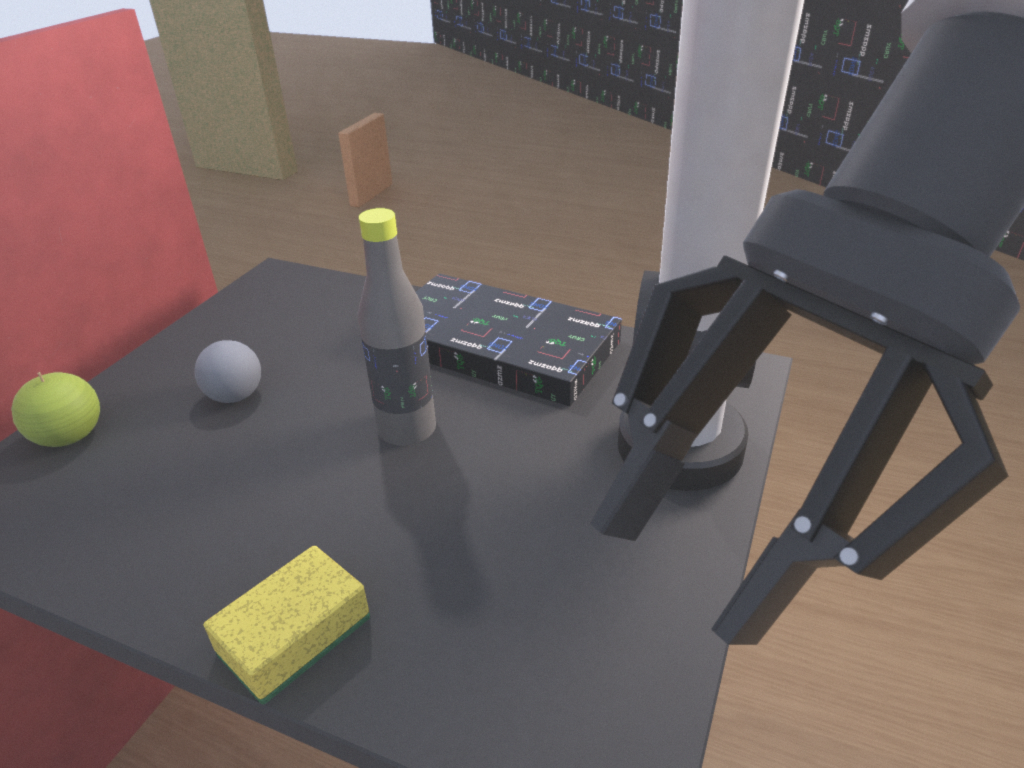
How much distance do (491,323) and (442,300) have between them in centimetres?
8.2

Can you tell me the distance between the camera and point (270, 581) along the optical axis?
571 mm

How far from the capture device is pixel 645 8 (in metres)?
3.47

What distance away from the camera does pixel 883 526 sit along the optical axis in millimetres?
206

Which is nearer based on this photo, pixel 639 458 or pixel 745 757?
pixel 639 458

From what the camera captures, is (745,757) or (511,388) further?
(745,757)

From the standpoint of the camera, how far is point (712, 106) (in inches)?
18.68

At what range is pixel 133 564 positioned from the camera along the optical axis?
25.13 inches

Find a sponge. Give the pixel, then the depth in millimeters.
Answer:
(288,622), 541 millimeters

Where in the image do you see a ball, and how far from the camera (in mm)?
(227, 371), 775 mm

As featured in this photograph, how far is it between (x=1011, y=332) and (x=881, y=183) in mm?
2306

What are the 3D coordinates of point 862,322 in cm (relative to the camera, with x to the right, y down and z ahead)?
(10.7, -1.9, 23.0)

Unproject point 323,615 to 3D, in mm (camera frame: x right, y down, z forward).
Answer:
(-136, 167, 545)

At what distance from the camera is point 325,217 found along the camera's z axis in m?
2.89

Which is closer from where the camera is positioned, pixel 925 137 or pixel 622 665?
pixel 925 137

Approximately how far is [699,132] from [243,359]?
51.7 cm

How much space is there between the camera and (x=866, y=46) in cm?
265.4

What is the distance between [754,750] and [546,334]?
0.80 meters

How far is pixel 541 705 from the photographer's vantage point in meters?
0.53
